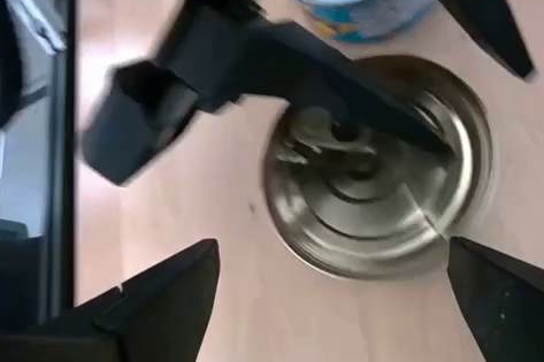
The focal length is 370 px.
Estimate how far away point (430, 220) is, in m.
0.15
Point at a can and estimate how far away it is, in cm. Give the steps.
Location: (358, 13)
Endpoints: (306, 13), (424, 13)
Span in pixels = 424 - 306 = 118 px
True span ≈ 5.9 cm
Depth = focal length * true span / span in pixels = 370 * 5.9 / 118 = 18.5 cm
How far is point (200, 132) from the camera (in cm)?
23.4
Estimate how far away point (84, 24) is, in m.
0.32
